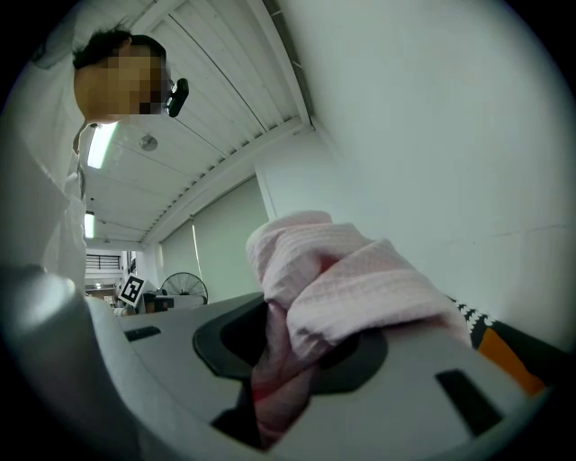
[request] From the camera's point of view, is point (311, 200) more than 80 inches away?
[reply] nope
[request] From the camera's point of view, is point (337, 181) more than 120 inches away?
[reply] nope
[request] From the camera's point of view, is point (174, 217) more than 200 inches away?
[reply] nope
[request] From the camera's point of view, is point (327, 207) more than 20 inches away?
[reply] yep
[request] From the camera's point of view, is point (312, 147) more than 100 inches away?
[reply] nope
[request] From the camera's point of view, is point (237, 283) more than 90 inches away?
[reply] nope
